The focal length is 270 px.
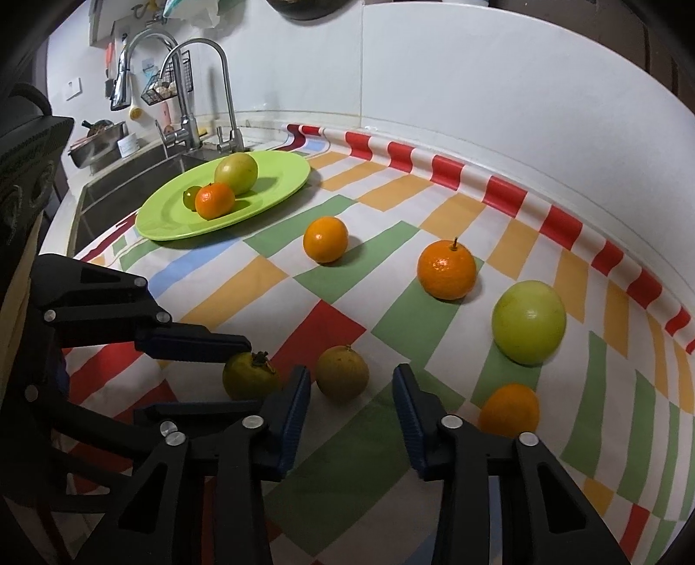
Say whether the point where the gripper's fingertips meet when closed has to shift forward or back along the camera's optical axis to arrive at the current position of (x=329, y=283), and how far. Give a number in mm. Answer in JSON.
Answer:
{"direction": "forward", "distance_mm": 53}

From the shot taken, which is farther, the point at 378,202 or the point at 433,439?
the point at 378,202

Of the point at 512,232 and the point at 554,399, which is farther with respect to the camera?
the point at 512,232

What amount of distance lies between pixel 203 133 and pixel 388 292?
0.801 metres

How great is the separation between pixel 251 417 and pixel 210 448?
0.68 inches

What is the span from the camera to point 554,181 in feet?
0.688

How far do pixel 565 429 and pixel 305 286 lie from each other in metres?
0.194

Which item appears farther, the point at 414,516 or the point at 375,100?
the point at 375,100

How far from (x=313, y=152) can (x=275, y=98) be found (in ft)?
0.597

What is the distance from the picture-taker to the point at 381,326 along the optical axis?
0.522ft

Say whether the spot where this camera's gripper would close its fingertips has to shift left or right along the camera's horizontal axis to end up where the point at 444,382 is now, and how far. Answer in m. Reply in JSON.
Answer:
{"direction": "right", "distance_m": 0.049}

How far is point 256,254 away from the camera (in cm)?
20.3

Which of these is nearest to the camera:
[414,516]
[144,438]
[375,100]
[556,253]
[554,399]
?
[144,438]

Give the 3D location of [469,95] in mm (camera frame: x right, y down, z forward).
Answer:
(133, -229, 215)

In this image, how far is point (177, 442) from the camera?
5.9cm

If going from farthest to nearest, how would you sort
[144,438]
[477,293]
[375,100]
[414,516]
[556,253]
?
1. [375,100]
2. [556,253]
3. [477,293]
4. [414,516]
5. [144,438]

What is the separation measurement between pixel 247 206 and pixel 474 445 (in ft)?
0.889

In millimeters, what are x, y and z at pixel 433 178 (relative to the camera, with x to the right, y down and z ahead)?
(101, -149, 296)

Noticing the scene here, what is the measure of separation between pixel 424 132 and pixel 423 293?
237mm

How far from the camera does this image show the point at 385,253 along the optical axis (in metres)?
0.205

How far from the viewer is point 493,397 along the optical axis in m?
0.110

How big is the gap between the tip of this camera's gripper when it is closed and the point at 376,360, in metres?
0.020

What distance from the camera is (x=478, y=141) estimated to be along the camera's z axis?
0.247m

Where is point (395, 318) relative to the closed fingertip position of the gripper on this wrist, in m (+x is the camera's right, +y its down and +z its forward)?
(0.026, -0.025, 0.034)

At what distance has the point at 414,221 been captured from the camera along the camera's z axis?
9.29 inches

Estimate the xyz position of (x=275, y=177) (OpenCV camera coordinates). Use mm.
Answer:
(-92, -148, 291)

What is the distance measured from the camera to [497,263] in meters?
0.201
